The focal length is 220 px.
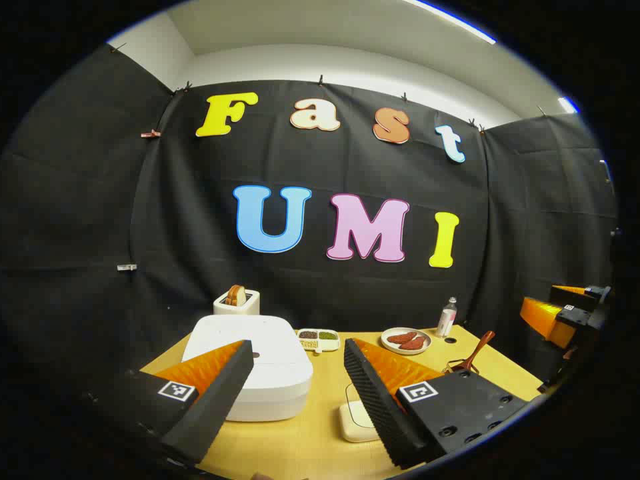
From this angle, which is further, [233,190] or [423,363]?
[233,190]

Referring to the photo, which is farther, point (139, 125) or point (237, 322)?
point (139, 125)

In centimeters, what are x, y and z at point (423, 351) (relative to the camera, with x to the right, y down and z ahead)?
(39.2, 45.1, 61.0)

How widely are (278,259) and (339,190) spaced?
40.6 cm

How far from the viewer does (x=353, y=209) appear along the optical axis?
86.4 cm

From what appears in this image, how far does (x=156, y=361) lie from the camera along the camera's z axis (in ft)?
1.23

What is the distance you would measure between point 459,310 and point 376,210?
73.9cm

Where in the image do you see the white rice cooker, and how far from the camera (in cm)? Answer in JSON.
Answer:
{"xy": [278, 373], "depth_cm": 27.6}

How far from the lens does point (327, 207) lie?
0.86 meters

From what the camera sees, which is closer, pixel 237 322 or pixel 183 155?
pixel 237 322

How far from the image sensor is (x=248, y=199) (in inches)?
32.55

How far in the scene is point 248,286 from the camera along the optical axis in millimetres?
838

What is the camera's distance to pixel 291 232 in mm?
851

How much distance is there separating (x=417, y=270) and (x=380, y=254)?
0.20 metres

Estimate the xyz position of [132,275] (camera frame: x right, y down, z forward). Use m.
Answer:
(-0.831, 0.179, 0.666)

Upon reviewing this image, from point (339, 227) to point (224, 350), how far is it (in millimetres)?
776

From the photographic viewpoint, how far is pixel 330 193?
2.817 ft

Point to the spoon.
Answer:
[479,350]

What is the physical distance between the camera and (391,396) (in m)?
0.07
